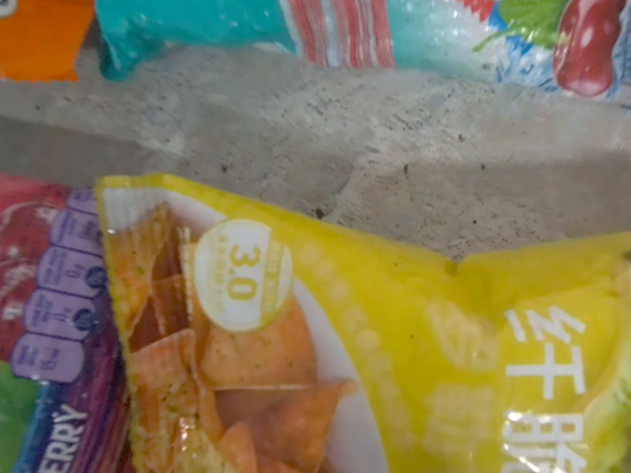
Q1. What's the distance to the yellow packet located at (427, 370) from the camera position in cm? Return JSON.
A1. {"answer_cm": 9.5}

Q2. Check which of the spot at (330, 463) and the spot at (154, 33) is farther from the camera. Return JSON.
A2. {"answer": "spot at (154, 33)"}

Q3. Straight-line distance, the yellow packet located at (427, 370) to the spot at (396, 273) in cm? Return JSON.
A3. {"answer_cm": 1.8}

Q4. What's the depth of the spot at (293, 160) in this frame in cm? Return JSON.
A4. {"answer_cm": 14.5}

Q5. Between the spot at (396, 273) and the spot at (341, 137), what's closest to the camera? Return JSON.
A5. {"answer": "spot at (396, 273)"}

